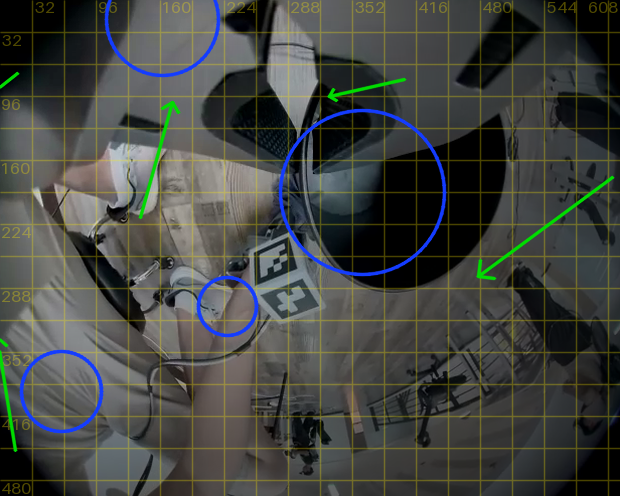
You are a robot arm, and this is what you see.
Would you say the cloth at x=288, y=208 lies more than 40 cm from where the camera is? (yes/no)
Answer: No
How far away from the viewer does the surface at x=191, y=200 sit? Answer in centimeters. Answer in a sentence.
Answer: Its depth is about 29.8 cm.
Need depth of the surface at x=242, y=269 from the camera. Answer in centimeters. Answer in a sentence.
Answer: It's roughly 22.5 cm from the lens.
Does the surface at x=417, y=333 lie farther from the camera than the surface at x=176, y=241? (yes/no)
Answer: Yes
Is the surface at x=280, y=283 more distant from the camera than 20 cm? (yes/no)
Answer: No
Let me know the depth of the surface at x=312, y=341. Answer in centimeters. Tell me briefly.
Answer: About 64.6 cm from the camera.
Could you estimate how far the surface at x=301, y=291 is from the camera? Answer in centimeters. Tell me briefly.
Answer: Roughly 15.3 cm.
